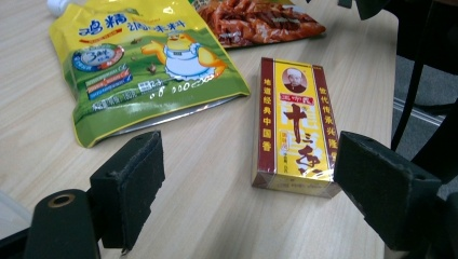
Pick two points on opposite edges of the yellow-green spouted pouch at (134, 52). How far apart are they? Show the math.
Physical span ≈ 14.5 cm
Edges: (64, 75), (208, 28)
Span in the image = √((208 − 64)² + (75 − 28)²) = 151 px
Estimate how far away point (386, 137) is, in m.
0.21
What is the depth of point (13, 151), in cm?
16.1
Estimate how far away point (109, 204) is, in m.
0.06
